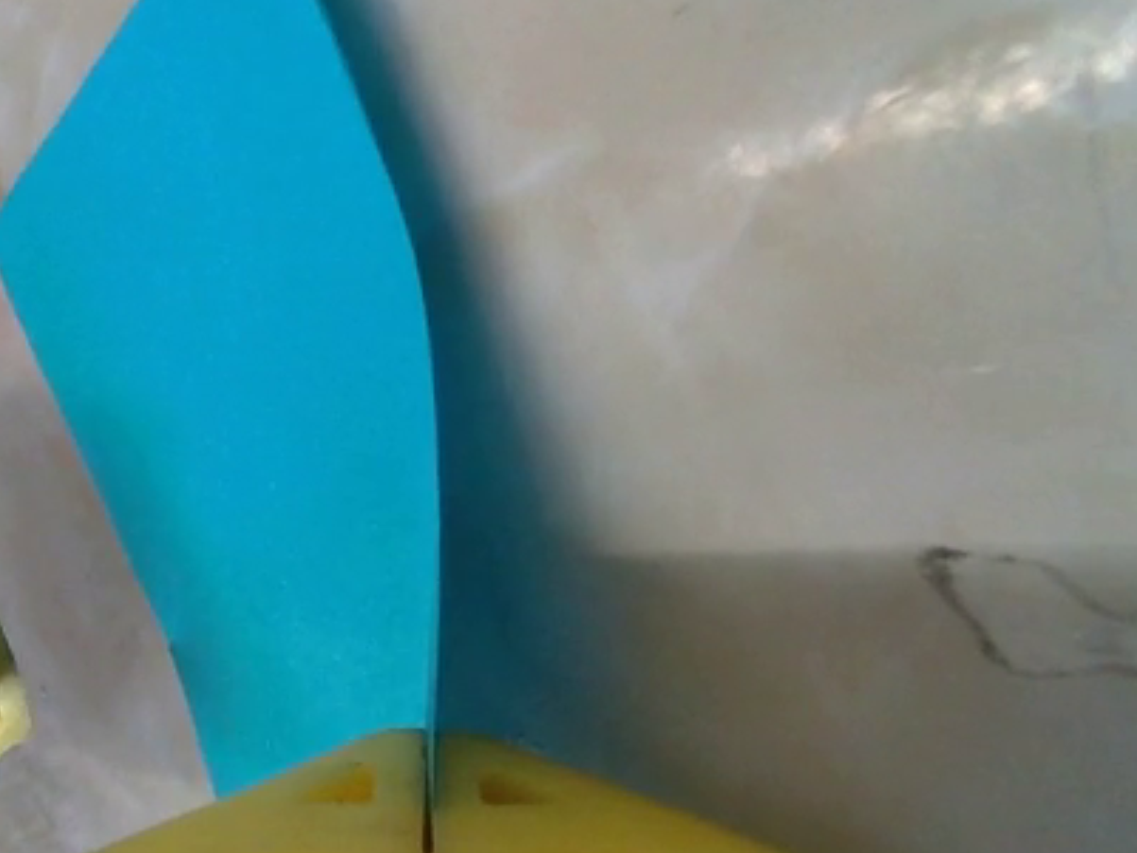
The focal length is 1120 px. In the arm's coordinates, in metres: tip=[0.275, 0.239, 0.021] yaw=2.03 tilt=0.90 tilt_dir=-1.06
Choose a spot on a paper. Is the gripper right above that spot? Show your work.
Paper: pixel (248, 417)
Where the gripper would land: (527, 724)
Offset right in the image ≈ -0.039 m
Offset up in the image ≈ 0.015 m
Image right, in the arm's axes = (cos(yaw), sin(yaw)) = (cos(2.03), sin(2.03)) = (-0.443, 0.896)
Image up, in the arm's axes = (-sin(yaw), cos(yaw)) = (-0.896, -0.443)
Move = offset right · image right + offset up · image up = -0.039 · (-0.443, 0.896) + 0.015 · (-0.896, -0.443) = (0.004, -0.042) m
Target = tip + move = (0.275, 0.239) + (0.004, -0.042) = (0.279, 0.197) m
Length of the move = √(0.004² + (-0.042)²) = 0.042 m
Lined up (within 0.02 m)? 0.042 ≥ 0.02, so no
